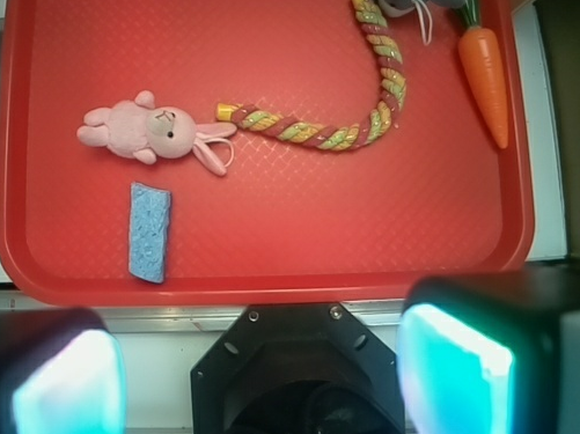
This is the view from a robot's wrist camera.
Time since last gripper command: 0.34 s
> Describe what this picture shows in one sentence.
A gripper camera looks down at a tray holding a plush rabbit, a piece of sponge, a twisted multicoloured rope, a carrot and a partly visible grey item.
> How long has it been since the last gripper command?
0.34 s
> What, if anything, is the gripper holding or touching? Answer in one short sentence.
The gripper doesn't appear to be holding anything.
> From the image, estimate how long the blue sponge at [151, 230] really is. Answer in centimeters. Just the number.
6.9
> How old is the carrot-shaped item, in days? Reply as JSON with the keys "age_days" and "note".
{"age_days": null, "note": "The age can't be told from the photo."}
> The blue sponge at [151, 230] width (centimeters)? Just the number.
2.9
